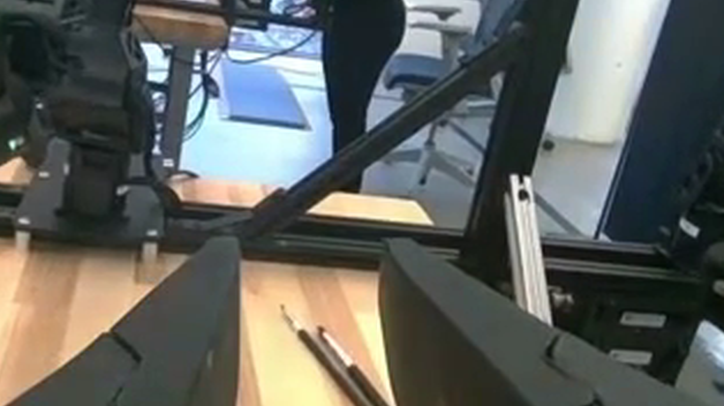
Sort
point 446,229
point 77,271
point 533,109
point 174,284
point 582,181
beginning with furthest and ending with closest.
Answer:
point 582,181 → point 446,229 → point 533,109 → point 77,271 → point 174,284

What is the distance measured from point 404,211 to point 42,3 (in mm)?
536

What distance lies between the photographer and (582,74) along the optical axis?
148.98 inches

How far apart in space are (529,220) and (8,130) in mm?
464

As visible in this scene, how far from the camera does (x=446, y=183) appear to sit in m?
3.389

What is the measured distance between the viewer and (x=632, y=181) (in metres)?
2.946

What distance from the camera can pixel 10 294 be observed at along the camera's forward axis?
52.9cm

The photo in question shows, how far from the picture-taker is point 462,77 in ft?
2.120

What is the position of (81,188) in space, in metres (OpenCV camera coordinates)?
(-0.238, -0.012, 0.610)

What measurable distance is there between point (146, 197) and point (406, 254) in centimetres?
59.9

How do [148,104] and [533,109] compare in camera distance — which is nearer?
[148,104]

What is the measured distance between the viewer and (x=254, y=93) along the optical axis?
12.006ft

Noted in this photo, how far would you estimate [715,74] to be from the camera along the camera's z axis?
258.1 centimetres

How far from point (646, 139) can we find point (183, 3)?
5.952ft

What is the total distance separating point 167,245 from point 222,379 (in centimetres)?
57.9

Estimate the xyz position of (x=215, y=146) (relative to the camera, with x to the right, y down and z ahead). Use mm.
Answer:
(-628, -241, 3139)

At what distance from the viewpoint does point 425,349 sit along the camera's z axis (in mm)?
90

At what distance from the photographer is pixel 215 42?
1.818 m

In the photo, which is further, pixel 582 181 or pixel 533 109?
pixel 582 181

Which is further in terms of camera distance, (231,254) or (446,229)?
(446,229)

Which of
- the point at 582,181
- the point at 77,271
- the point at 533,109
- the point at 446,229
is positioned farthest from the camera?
the point at 582,181

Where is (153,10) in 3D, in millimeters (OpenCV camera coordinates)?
(-530, -489, 1820)

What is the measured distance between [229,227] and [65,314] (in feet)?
0.579
